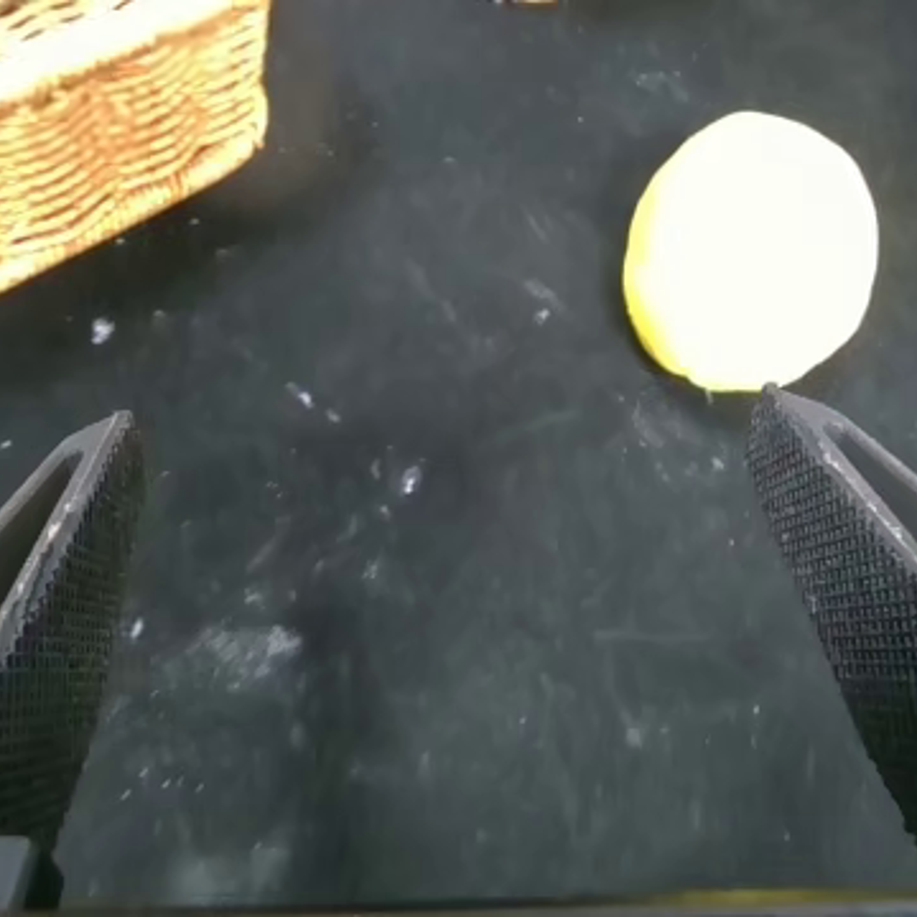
the yellow lemon at pixel [747, 271]_width (mm):
66
